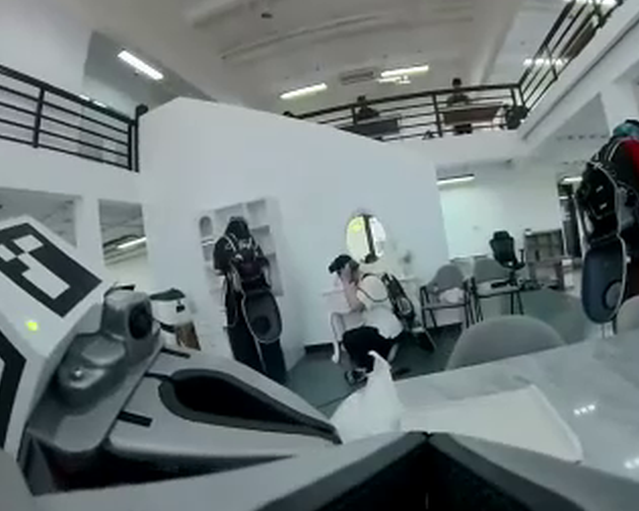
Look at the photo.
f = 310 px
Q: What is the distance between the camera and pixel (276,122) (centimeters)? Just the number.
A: 358.8
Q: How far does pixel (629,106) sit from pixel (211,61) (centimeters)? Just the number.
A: 670.2
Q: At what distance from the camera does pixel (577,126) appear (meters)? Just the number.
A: 2.814
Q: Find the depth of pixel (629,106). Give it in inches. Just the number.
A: 66.3
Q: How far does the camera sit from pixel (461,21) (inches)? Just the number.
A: 176.7
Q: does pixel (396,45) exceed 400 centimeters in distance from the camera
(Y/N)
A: Y
